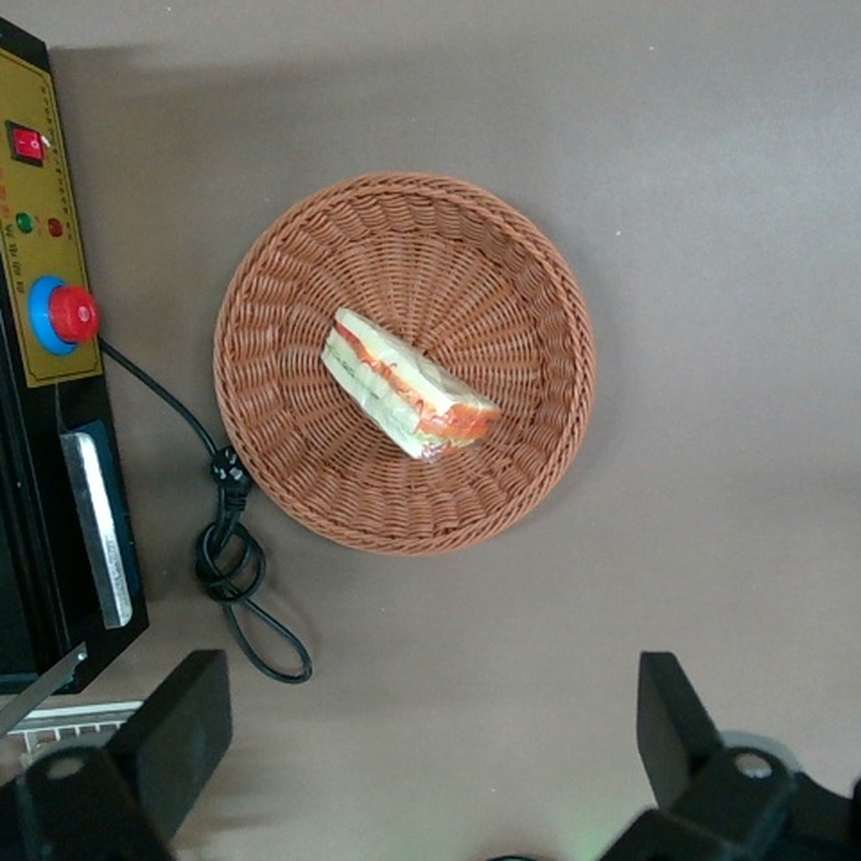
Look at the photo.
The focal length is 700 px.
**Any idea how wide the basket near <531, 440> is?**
11.4 in

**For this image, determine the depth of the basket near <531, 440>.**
22.5 in

